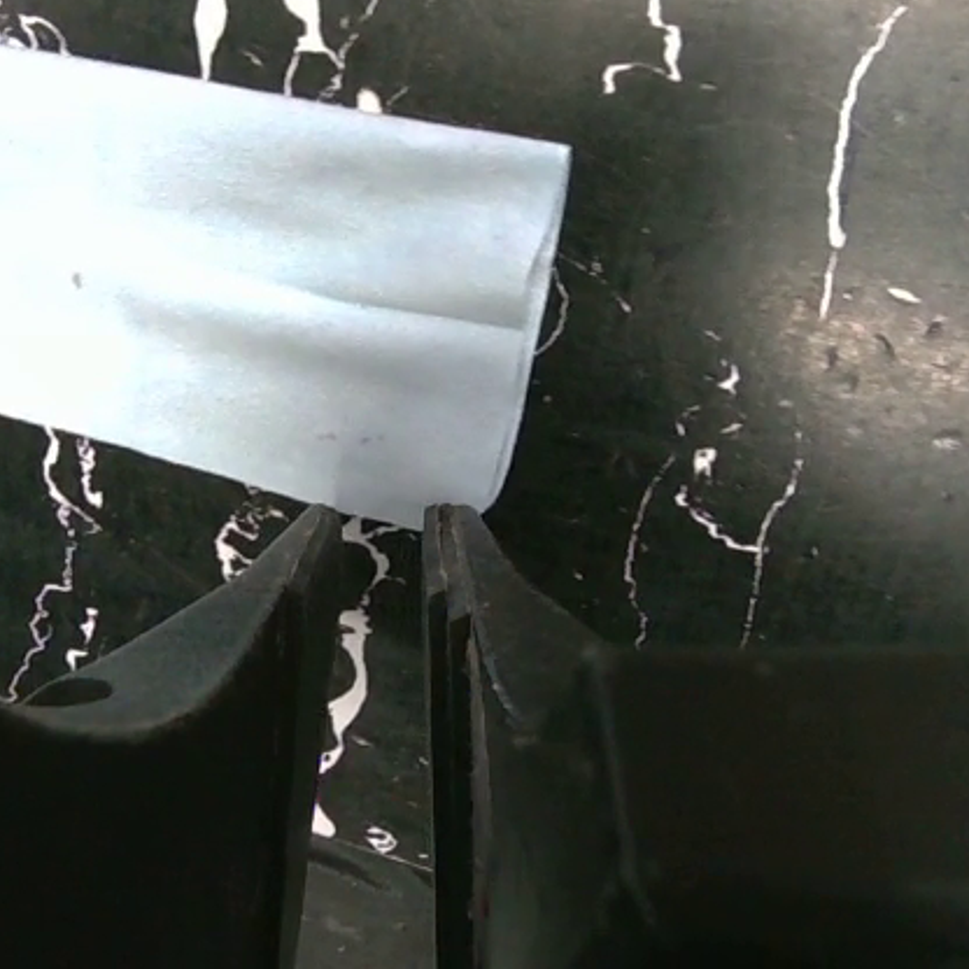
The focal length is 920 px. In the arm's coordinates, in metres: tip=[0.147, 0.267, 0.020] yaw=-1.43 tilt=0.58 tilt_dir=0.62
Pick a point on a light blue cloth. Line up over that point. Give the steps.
Light blue cloth: pixel (280, 294)
Spot straight below the gripper: (392, 504)
Error right in the picture: about -0.017 m
Error up in the picture: about 0.036 m
Picture right, in the arm's axes = (cos(yaw), sin(yaw)) = (cos(-1.43), sin(-1.43)) = (0.140, -0.990)
Picture up, in the arm's axes = (-sin(yaw), cos(yaw)) = (0.990, 0.140)
Move = error right * picture right + error up * picture up = -0.017 * (0.140, -0.990) + 0.036 * (0.990, 0.140) = (0.033, 0.022) m
New position = tip + move = (0.147, 0.267) + (0.033, 0.022) = (0.180, 0.289) m
Length of the move = sqrt(0.033^2 + 0.022^2) = 0.040 m
Lined up to begin with (within 0.02 m)? 0.040 >= 0.02, so no
